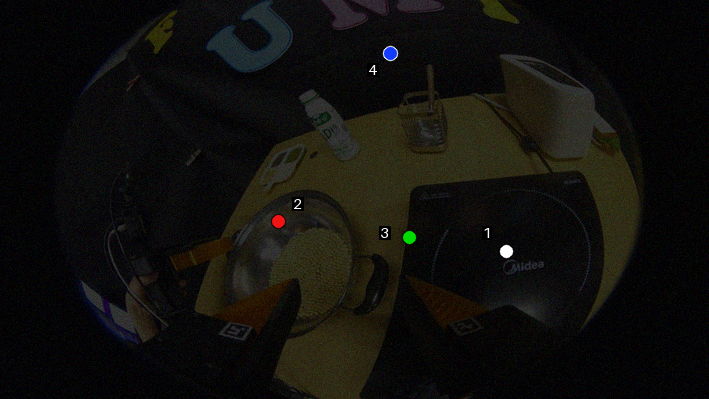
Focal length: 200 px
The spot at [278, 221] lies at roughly 36.9 cm from the camera.
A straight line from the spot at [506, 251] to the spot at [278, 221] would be 37.9 cm long.
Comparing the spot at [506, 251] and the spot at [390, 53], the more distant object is the spot at [390, 53].
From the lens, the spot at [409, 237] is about 23.4 cm away.
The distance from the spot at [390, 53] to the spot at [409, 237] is 60.7 cm.
